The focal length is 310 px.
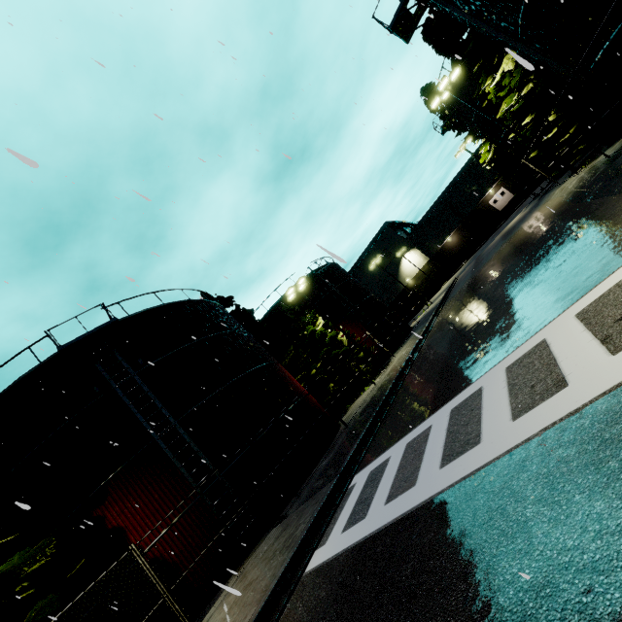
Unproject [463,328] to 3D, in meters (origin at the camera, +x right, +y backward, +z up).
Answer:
(5.93, -12.13, -0.66)

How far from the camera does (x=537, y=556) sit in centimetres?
247

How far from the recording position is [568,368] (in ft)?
13.5

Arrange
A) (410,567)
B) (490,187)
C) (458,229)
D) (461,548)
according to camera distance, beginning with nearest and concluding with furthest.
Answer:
1. (461,548)
2. (410,567)
3. (490,187)
4. (458,229)

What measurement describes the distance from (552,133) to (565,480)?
75.2 ft

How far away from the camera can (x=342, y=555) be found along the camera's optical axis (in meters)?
5.44

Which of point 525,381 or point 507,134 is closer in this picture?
point 525,381

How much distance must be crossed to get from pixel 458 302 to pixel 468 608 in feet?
63.0

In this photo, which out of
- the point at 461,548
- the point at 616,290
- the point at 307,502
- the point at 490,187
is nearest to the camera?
the point at 461,548

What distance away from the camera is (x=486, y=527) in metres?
3.16

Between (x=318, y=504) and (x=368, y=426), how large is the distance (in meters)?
3.59

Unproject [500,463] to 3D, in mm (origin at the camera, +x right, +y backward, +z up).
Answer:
(2292, -3771, -1844)

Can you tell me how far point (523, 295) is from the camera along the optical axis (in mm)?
8547

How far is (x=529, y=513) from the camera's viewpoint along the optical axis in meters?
2.85

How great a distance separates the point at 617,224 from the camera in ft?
22.1

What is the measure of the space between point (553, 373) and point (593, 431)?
60.0 inches

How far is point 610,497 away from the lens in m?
2.35

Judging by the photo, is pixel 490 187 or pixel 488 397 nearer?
pixel 488 397

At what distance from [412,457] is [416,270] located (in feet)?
187

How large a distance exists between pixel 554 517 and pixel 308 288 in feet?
101

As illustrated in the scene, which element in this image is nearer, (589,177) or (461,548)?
(461,548)

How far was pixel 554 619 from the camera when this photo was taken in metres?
2.04

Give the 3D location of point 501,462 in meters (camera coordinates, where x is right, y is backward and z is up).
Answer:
(2.31, -3.75, -1.82)
